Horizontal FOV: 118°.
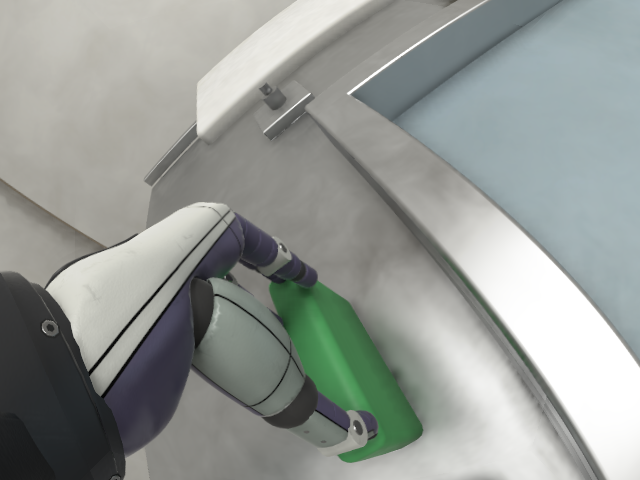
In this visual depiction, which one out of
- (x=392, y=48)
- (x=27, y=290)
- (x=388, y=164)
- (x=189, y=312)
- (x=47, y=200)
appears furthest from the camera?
(x=47, y=200)

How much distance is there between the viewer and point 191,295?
76mm

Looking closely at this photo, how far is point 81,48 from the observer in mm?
1024

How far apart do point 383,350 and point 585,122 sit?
29.4 cm

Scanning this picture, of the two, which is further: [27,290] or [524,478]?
[524,478]

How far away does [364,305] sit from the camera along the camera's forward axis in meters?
0.274

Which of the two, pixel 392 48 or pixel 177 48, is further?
pixel 177 48

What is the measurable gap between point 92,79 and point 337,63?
1.430 meters

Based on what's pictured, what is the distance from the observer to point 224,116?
671 mm

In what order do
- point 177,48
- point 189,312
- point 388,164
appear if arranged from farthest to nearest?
point 177,48 > point 388,164 > point 189,312

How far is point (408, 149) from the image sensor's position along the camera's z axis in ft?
0.757

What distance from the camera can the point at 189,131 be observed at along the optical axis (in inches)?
31.01

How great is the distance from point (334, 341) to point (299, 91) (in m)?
0.472

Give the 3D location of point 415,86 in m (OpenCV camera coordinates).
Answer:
(0.118, -0.189, 0.341)

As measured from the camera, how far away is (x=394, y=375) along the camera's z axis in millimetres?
226

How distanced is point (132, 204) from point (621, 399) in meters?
2.114

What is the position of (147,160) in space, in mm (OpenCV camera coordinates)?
(-999, -461, 1578)

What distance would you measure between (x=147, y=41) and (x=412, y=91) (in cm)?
150.3

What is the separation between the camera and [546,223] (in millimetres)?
204

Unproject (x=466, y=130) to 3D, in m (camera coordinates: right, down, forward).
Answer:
(0.156, -0.117, 0.293)

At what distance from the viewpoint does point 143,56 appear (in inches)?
47.45

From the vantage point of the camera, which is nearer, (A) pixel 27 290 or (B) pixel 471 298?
(A) pixel 27 290

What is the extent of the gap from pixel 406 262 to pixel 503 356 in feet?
0.390
